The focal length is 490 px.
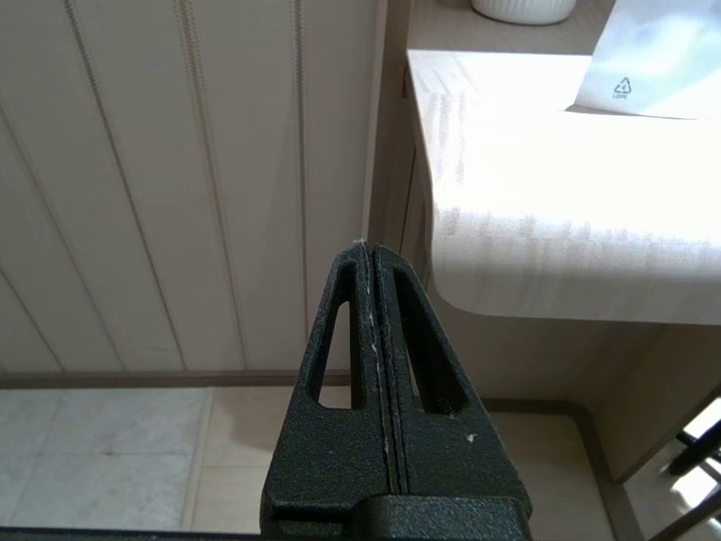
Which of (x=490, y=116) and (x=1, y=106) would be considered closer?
(x=490, y=116)

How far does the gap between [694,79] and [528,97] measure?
10.0 centimetres

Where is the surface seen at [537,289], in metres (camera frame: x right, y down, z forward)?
(0.109, 0.012, 0.309)

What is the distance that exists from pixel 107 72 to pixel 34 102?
96 mm

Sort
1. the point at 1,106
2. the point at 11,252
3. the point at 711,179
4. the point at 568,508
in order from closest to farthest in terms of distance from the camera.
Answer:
1. the point at 711,179
2. the point at 1,106
3. the point at 11,252
4. the point at 568,508

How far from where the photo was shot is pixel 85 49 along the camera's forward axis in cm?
46.5

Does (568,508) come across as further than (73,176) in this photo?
Yes

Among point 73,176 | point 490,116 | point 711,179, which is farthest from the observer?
point 73,176

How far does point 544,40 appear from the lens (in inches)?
17.23

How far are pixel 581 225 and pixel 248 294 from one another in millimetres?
550

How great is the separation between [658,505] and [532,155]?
869 millimetres

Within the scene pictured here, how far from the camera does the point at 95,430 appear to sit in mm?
925

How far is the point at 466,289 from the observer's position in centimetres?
31.4

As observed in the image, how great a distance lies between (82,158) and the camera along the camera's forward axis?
55.5cm

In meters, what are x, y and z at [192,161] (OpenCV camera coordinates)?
(-0.199, -0.130, 0.567)

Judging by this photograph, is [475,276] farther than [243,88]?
No

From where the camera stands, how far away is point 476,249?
297 millimetres

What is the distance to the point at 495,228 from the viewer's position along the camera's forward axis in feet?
0.970

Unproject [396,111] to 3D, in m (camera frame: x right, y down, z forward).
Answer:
(0.033, -0.147, 0.455)

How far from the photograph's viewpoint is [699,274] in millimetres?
286

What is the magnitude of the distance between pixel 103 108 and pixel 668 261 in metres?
0.534

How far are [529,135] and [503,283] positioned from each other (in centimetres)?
10.9

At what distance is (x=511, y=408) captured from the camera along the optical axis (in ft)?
3.335
